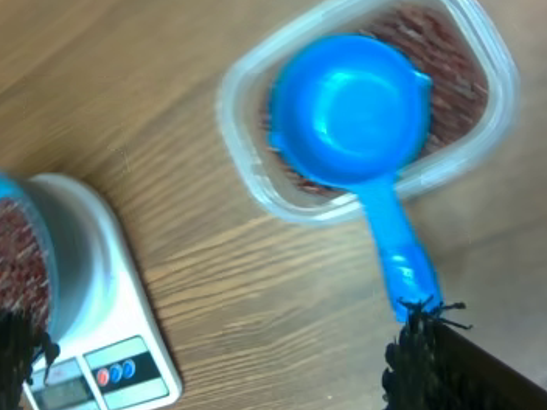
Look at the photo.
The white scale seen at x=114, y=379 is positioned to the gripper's left.
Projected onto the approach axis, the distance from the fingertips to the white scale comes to 233 millimetres.
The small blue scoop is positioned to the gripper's right.
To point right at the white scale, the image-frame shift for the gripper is down.
